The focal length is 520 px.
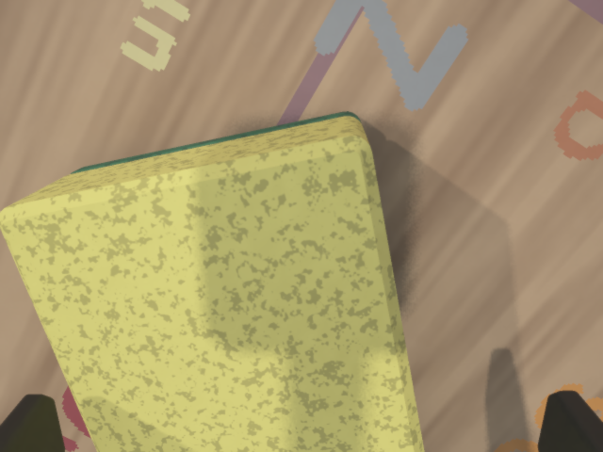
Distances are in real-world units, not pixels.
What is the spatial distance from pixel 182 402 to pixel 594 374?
99 mm

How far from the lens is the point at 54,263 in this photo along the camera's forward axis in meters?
0.09

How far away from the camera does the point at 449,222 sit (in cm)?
11.7

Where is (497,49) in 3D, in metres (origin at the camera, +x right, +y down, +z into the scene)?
(0.039, -0.035, 0.104)

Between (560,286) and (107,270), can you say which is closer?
(107,270)

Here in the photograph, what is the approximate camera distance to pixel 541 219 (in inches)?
4.54

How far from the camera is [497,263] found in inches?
4.70

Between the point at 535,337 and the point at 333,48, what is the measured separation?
83 millimetres

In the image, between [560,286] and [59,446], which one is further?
[560,286]

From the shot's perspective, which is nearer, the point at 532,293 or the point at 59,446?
the point at 59,446

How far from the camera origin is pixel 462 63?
0.345 ft

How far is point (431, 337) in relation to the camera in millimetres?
127

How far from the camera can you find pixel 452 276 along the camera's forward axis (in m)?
0.12

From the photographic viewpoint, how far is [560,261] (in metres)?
0.12

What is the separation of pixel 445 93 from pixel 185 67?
0.05m

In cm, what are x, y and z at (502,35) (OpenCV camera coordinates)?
(4.0, -3.8, 10.3)

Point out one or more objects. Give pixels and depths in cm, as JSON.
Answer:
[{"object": "sponge", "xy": [224, 295], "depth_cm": 9.0}]

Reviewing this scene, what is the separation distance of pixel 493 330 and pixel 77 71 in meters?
0.11
